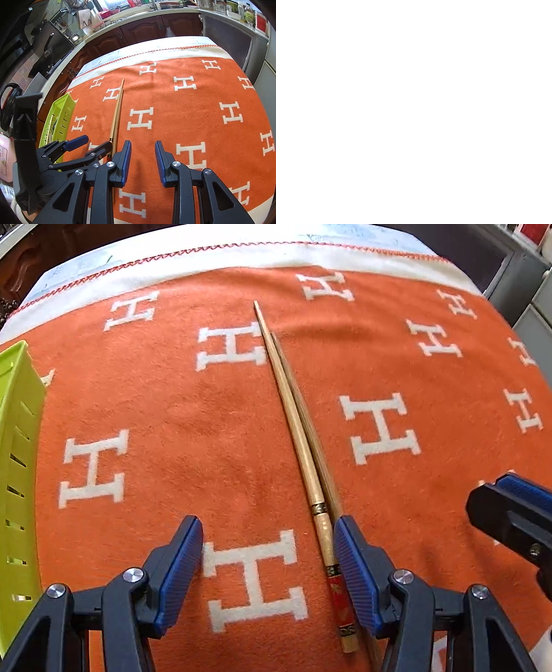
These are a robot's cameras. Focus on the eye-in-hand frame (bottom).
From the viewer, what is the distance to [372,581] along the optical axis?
77 mm

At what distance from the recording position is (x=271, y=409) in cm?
16.1

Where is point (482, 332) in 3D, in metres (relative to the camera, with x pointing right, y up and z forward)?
(0.232, 0.130, 0.226)

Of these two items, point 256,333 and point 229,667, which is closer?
point 229,667

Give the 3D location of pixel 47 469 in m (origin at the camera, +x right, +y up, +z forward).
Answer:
(-0.146, -0.013, 0.134)

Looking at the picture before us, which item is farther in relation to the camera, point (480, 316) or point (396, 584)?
point (480, 316)

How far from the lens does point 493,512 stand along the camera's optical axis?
0.277 ft

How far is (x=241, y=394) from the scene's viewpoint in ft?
0.537

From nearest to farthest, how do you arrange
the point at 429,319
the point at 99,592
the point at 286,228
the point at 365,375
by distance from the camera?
the point at 99,592 → the point at 365,375 → the point at 429,319 → the point at 286,228

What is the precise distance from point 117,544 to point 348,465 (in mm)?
132

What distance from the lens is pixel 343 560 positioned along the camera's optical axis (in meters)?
0.106

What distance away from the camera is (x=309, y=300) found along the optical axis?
0.209 meters

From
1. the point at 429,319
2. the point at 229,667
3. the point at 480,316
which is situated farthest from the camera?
the point at 480,316

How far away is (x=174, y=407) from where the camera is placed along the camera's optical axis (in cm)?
15.8

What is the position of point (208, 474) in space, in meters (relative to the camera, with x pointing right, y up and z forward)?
(-0.035, -0.014, 0.141)

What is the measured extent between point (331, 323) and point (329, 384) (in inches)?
2.43

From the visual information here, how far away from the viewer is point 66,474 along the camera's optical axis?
13.4cm

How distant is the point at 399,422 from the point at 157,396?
0.153m

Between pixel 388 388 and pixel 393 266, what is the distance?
0.696 ft

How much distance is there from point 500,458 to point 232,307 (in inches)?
9.41

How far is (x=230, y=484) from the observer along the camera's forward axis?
0.140 m

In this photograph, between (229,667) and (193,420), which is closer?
(229,667)

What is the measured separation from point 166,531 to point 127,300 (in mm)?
213
